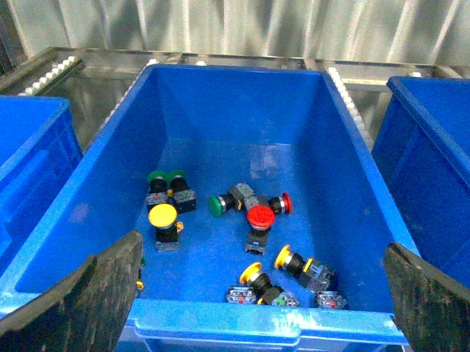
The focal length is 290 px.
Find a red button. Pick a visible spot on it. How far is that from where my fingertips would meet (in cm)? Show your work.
Where the fingertips would meet: pixel (260, 242), depth ≈ 10.2 cm
Red button: pixel (261, 217), depth ≈ 43.6 cm
Ahead = object depth - fingertip depth = 43.6 - 10.2 = 33.4 cm
Right of the fingertips ≈ 3.1 cm
Down from the fingertips ≈ 3.3 cm
Straight-line distance = sqrt(ahead^2 + right^2 + down^2) = sqrt(33.4^2 + 3.1^2 + 3.3^2) = 33.7 cm
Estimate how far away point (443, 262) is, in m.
0.388
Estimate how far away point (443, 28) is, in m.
0.940
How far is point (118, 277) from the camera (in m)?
0.082
